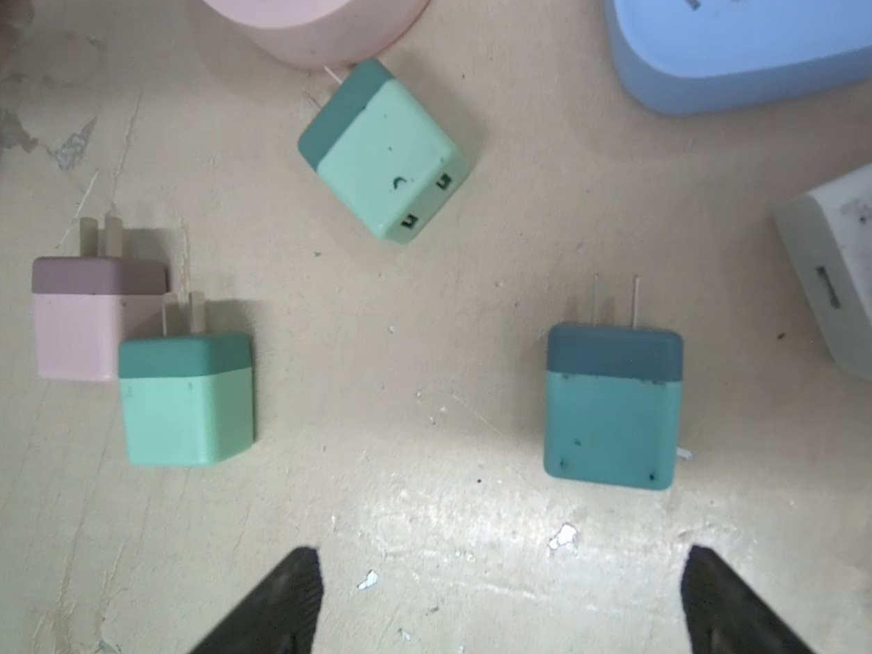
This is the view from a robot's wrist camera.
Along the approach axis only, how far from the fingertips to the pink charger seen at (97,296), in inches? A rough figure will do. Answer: In the gripper's forward direction, the gap from the tips to the pink charger seen at (97,296) measures 4 in.
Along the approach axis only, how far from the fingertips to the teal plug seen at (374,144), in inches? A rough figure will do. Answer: In the gripper's forward direction, the gap from the tips to the teal plug seen at (374,144) measures 4 in.
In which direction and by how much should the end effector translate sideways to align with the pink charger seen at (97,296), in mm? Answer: To line the gripper up with the pink charger seen at (97,296), it needs to move 152 mm to the left.
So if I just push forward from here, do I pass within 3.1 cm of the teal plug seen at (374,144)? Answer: no
